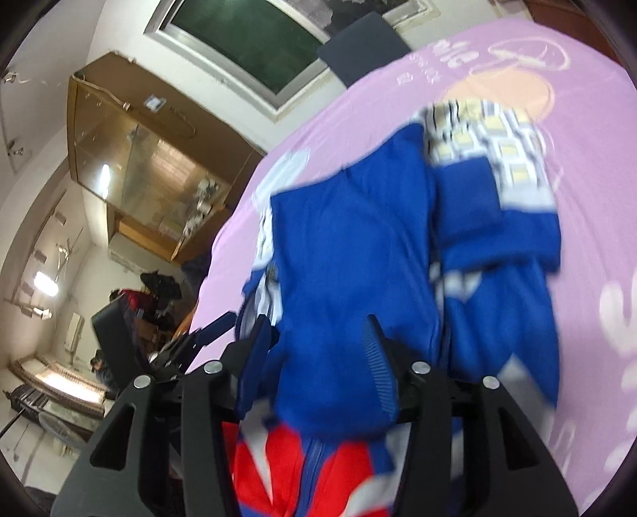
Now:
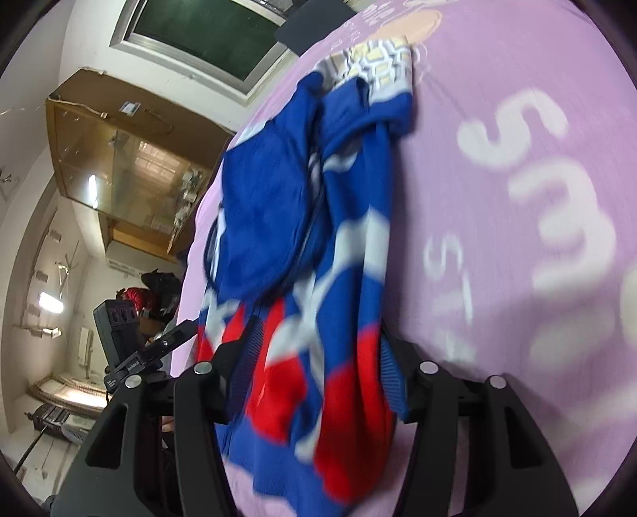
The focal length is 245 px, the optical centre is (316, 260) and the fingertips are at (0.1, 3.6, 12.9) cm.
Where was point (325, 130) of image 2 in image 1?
[444, 227]
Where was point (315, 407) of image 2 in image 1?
out of view
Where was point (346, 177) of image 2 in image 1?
[475, 313]
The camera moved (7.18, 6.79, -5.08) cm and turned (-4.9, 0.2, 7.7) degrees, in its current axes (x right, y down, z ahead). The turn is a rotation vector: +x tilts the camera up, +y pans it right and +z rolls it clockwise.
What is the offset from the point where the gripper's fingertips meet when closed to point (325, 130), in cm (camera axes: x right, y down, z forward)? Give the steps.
In image 1: (444, 227)
Lens distortion: too large to triangulate
Estimated depth ≈ 18.6 cm
Right of the camera ≈ 0.7 cm
Down from the camera ≈ -11.0 cm
From the fingertips = (right, down, depth) - fingertips = (0.7, -11.0, 18.6) - (0.1, 3.6, 12.9) = (0.6, -14.6, 5.7) cm
Between the fingers? no
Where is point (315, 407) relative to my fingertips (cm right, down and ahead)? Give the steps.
In image 1: out of view, so can't triangulate
Estimated depth ≈ 11.7 cm
Right of the camera ≈ -0.1 cm
Down from the camera ≈ 8.0 cm
From the fingertips = (right, down, depth) - fingertips = (-0.1, 8.0, 11.7) - (0.1, 3.6, 12.9) = (-0.2, 4.4, -1.2) cm
Between the fingers? no
